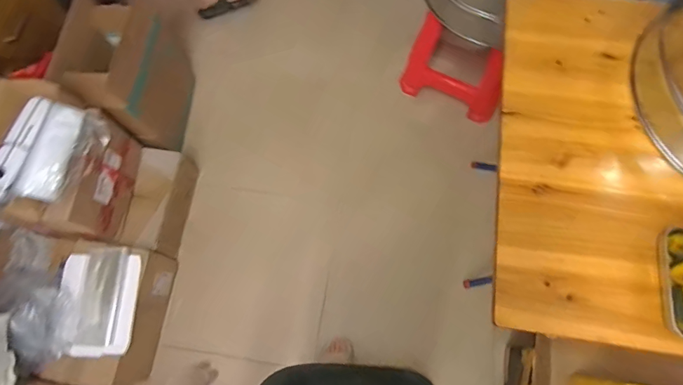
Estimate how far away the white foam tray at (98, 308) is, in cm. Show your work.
Edge pixels: (100, 249), (100, 357)
Real size ~ 32.0 cm
Size in pixels = 357 - 249 = 108 px
Focal length ~ 410 px
Distance from the camera = focal length * real size / size in pixels = 410 * 32.0 / 108 = 121.5 cm
